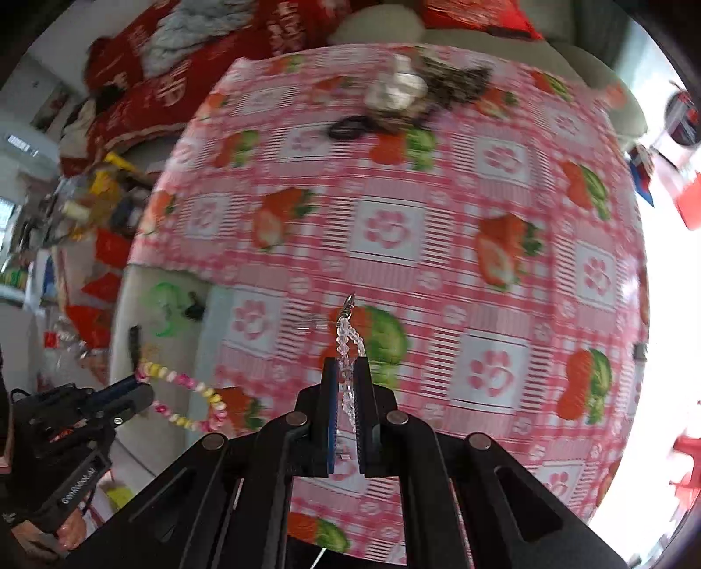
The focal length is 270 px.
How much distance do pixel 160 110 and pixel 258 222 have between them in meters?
1.411

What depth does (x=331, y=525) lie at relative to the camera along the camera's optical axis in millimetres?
224

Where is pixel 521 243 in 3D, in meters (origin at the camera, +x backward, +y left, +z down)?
(-0.234, -0.186, -0.058)

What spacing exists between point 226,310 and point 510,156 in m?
0.394

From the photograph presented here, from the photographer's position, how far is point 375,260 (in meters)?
0.269

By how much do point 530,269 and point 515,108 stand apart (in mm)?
257

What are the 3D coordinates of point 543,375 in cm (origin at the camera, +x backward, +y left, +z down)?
(-20.5, -19.8, 7.6)

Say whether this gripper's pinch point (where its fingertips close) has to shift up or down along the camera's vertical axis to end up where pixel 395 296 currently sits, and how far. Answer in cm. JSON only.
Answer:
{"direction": "up", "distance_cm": 3.8}

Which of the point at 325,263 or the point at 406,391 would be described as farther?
the point at 325,263

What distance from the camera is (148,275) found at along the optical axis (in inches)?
13.37

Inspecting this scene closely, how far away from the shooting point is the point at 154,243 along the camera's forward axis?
36.0 centimetres

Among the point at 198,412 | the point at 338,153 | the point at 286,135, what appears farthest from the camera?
the point at 286,135

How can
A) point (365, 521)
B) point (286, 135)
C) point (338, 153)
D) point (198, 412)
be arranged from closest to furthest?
point (365, 521)
point (198, 412)
point (338, 153)
point (286, 135)

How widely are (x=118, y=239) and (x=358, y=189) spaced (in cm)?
63.2

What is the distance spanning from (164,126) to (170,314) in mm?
1512

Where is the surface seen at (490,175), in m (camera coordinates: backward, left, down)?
(-0.255, -0.170, -0.143)

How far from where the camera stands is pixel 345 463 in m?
0.237

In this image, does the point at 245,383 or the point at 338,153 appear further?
the point at 338,153

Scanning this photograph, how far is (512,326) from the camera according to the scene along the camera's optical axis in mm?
224

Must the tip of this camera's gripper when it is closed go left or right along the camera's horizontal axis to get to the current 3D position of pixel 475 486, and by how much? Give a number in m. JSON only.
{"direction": "right", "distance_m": 0.032}

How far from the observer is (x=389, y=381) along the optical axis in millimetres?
243

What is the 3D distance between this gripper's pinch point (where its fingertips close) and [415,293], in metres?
0.147

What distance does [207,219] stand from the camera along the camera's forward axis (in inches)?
13.30

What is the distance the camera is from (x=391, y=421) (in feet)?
0.242

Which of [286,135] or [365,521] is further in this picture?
[286,135]

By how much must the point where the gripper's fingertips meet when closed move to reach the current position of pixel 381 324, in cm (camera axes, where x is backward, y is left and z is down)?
(-12.6, -3.5, -1.1)

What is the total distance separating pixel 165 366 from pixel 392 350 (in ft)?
0.980
